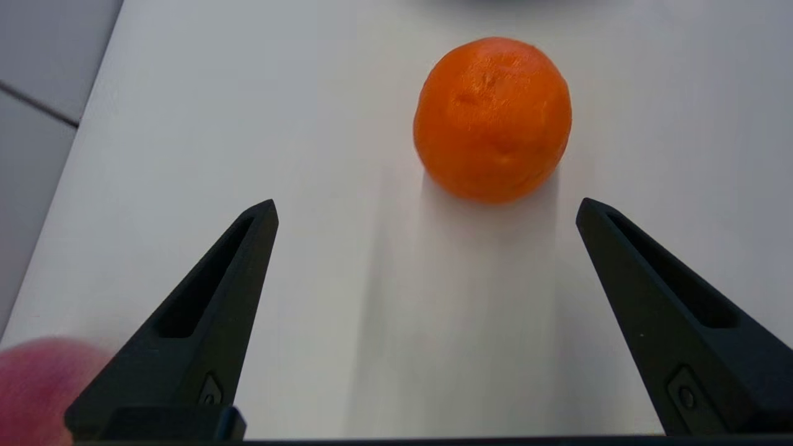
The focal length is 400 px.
The span of the orange located at (x=493, y=118) from edge to edge is 67mm.
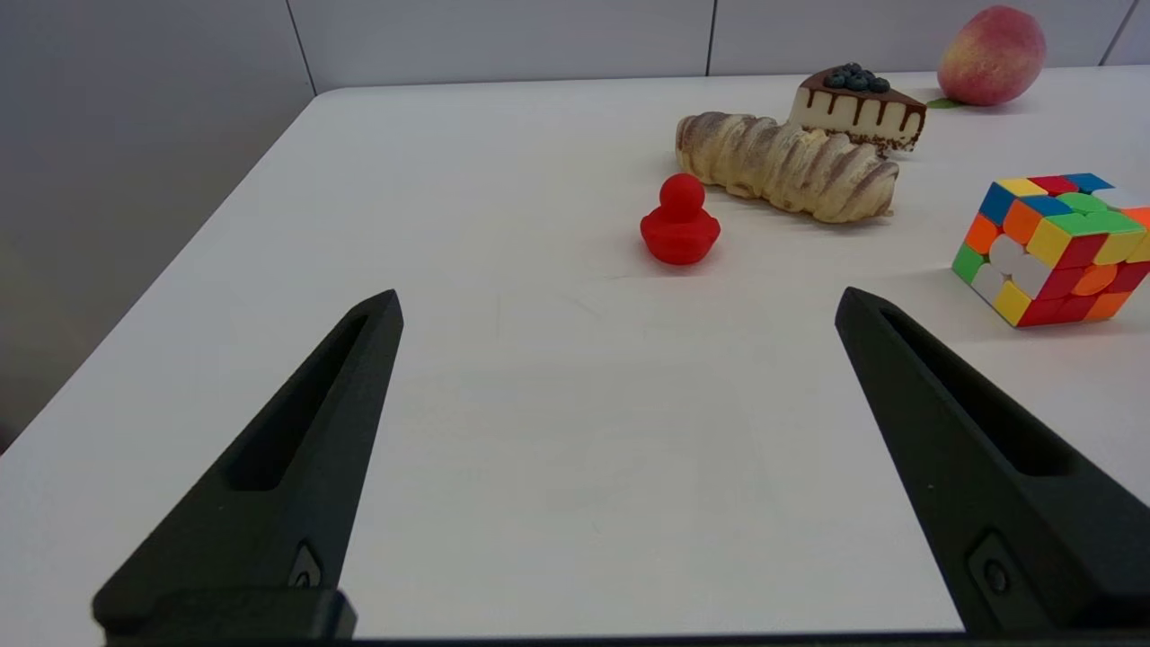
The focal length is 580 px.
The span of the red duck located at (x=679, y=226) from edge to edge is 38mm.
